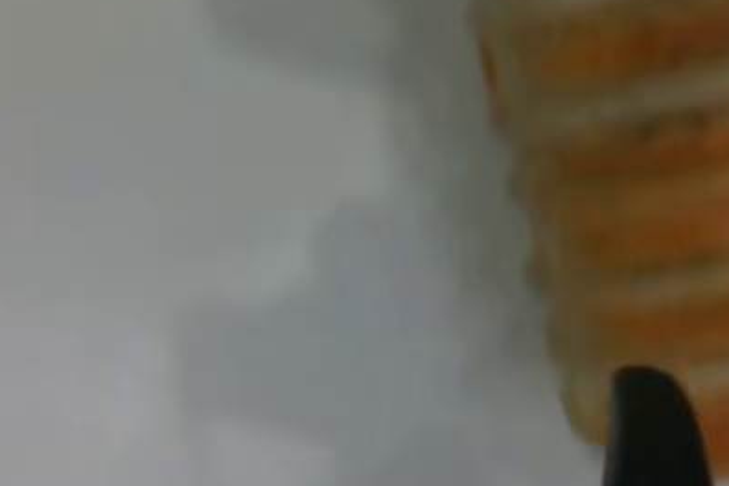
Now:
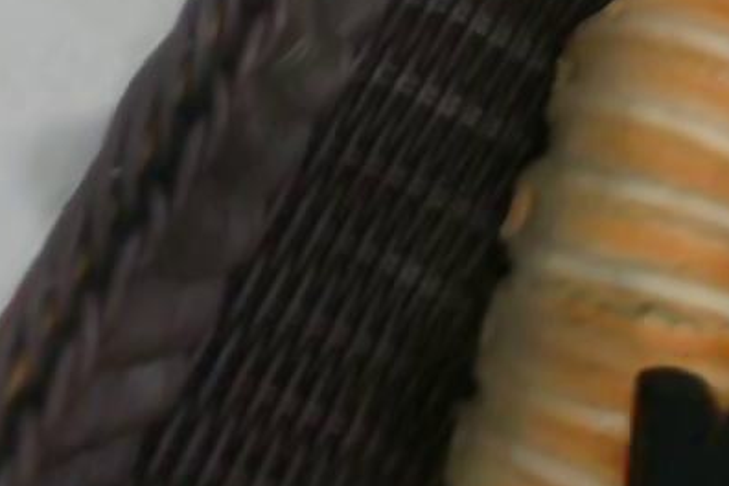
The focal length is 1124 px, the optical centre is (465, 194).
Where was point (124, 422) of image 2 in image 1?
out of view
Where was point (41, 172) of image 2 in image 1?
out of view
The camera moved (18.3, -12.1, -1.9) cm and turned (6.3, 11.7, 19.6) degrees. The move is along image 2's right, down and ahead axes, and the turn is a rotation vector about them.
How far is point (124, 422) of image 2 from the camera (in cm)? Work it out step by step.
In image 1: out of view, so can't triangulate
Estimated depth ~ 25.0 cm
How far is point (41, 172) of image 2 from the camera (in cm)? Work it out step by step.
In image 1: out of view, so can't triangulate
Estimated depth ~ 27.7 cm
